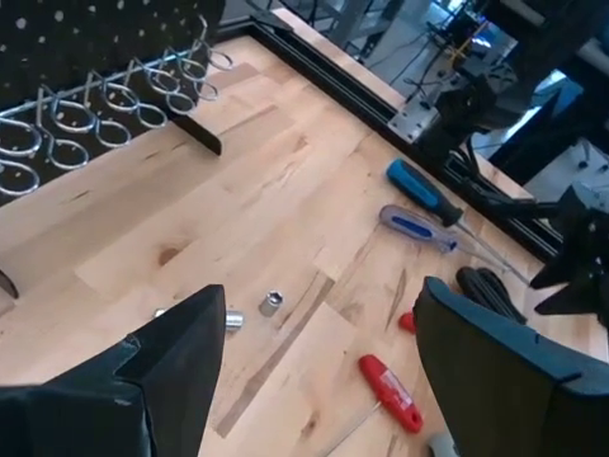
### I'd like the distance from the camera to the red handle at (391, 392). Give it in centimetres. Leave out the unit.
37

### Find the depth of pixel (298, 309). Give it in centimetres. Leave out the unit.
39

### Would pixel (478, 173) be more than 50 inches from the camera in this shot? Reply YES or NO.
NO

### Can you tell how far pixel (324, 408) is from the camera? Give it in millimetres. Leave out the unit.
343

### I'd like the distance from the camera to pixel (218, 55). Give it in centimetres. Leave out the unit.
61

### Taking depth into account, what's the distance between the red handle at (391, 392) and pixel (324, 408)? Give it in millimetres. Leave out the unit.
65

